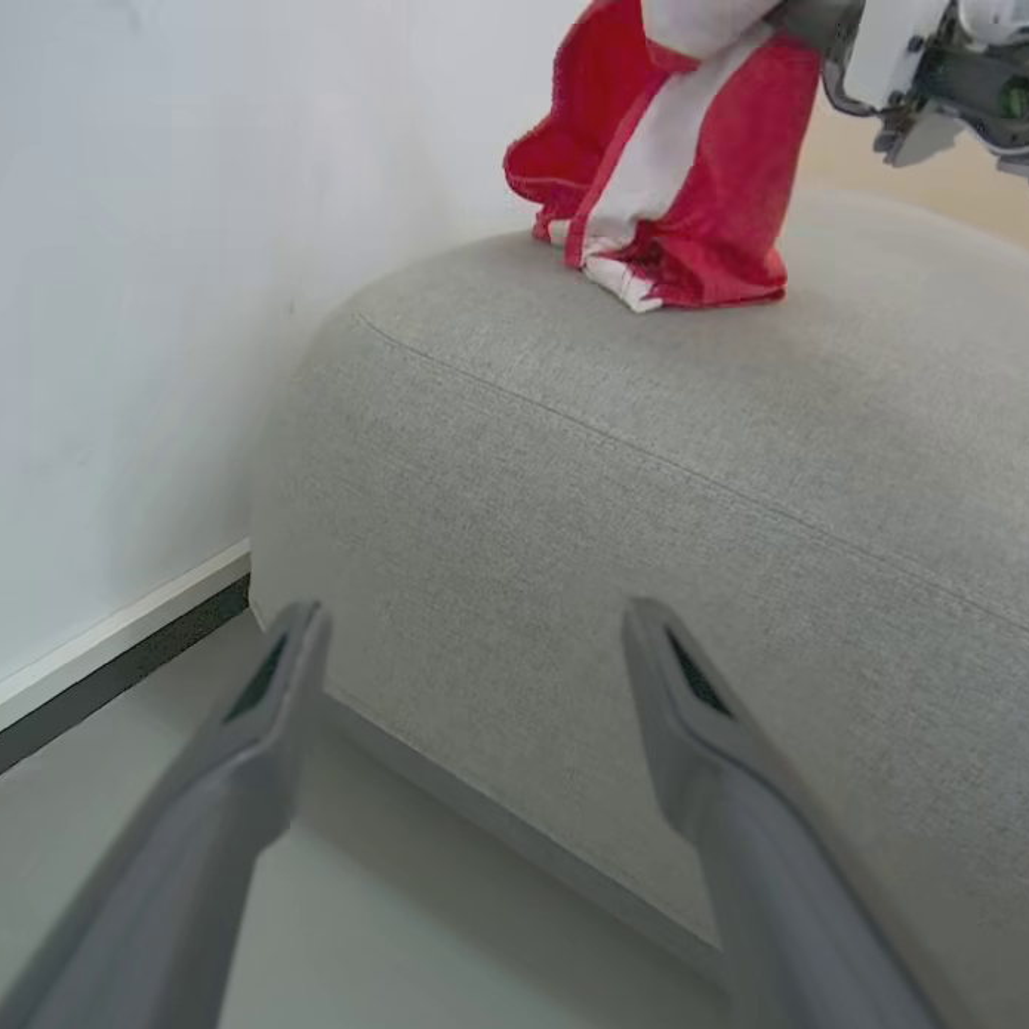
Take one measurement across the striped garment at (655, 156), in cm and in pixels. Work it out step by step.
Physical span ~ 15.3 cm
Edge pixels: (504, 156), (798, 156)
Span in the image = 798 - 504 = 294 px
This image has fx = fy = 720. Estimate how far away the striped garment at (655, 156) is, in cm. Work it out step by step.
Distance from the camera = focal length * physical span / span in the image = 720 * 15.3 / 294 = 37.5 cm
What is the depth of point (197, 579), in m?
0.564
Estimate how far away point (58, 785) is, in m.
0.480
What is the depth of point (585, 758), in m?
0.359
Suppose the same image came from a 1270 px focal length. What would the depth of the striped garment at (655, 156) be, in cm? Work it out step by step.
Distance from the camera = focal length * physical span / span in the image = 1270 * 15.3 / 294 = 66.1 cm
